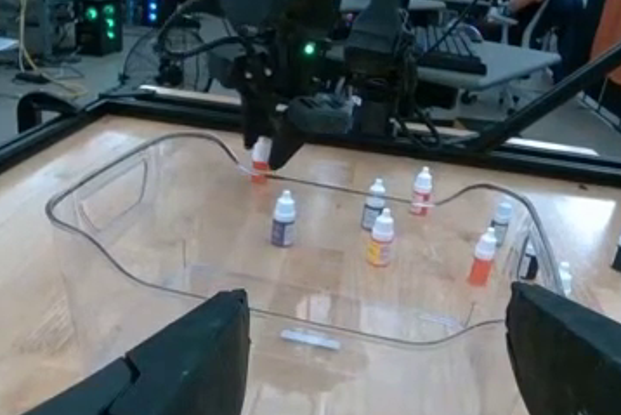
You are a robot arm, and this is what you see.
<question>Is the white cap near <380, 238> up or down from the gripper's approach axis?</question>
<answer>down</answer>
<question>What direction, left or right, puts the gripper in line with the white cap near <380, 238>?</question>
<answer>right</answer>
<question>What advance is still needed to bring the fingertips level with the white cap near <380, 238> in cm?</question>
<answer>35.8 cm</answer>
